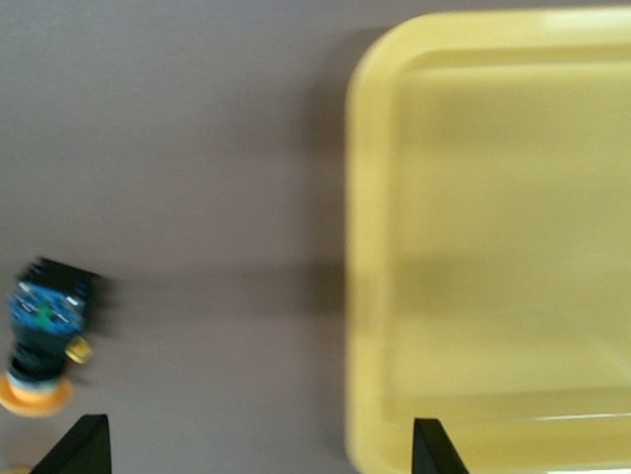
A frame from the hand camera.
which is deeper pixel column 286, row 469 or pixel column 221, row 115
Pixel column 286, row 469
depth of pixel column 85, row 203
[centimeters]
26.2 cm
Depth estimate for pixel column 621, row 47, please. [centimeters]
24.3 cm
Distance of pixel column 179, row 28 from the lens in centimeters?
23.5 cm
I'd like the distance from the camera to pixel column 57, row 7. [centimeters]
22.9 cm
